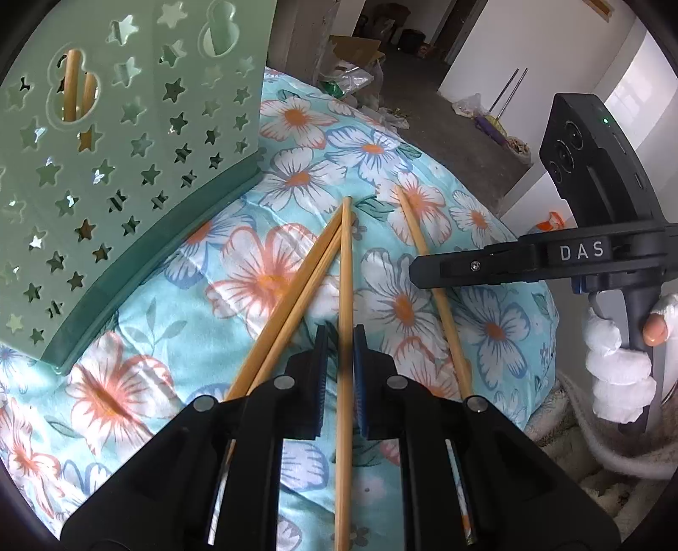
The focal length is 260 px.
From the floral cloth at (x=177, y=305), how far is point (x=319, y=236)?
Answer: 8.5 centimetres
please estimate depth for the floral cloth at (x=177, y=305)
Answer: 10.3 centimetres
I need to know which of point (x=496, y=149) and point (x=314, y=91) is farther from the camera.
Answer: point (x=496, y=149)
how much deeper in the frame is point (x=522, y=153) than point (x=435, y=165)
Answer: 147.7 centimetres
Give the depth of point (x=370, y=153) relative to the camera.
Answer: 19.2 centimetres
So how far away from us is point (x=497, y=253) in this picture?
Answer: 10.4 centimetres
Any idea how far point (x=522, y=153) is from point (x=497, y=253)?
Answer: 242.3 centimetres
